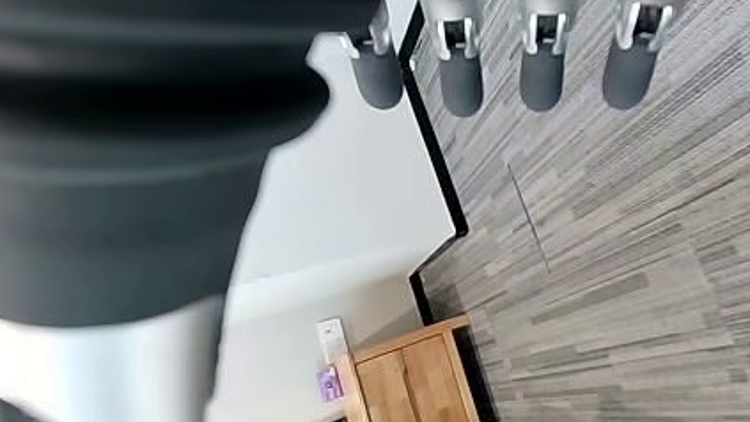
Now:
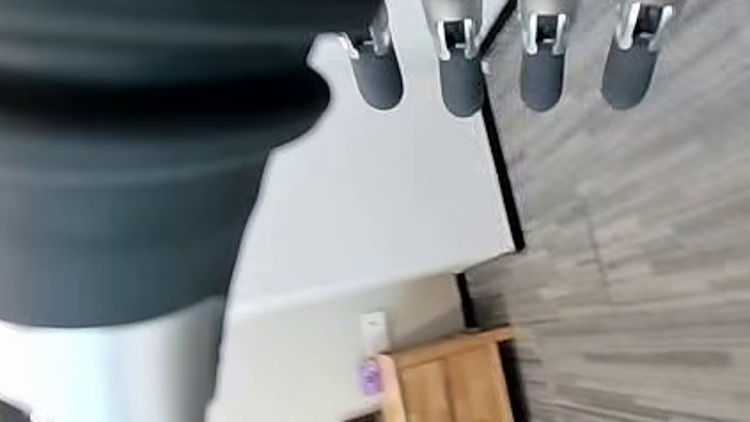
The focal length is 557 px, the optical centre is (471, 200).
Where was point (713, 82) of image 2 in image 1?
[595, 29]
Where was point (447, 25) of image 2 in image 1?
on the gripper
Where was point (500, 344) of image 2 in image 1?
[455, 332]
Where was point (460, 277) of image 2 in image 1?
[414, 279]
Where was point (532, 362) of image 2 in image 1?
[487, 344]
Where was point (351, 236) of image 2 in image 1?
[297, 233]
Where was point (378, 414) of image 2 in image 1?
[342, 420]
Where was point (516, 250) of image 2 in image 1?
[460, 235]
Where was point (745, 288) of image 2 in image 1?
[646, 207]
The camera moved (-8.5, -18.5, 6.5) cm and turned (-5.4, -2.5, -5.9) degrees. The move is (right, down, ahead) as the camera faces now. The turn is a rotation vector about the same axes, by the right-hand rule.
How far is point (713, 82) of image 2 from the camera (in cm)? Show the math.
In image 1: (595, 29)
Lens distortion: small
Without the rotation = (595, 29) rotated by (5.4, 2.5, 5.9) degrees = (646, -17)
Shift in y = -17 - 82 = -99 px
Pixels from centre = -17 - 200 = -217 px
Depth = (focal length * move down - pixels from centre * move ahead) / shift = (557 * (-18.5) - (-217) * 6.5) / (-99) = (-10304.5 - (-1410.5)) / (-99) = -8894 / (-99) = 89.8 cm
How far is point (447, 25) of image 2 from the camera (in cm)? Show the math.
In image 1: it moves with the camera, so can't triangulate
Depth by eye: about 14.5 cm
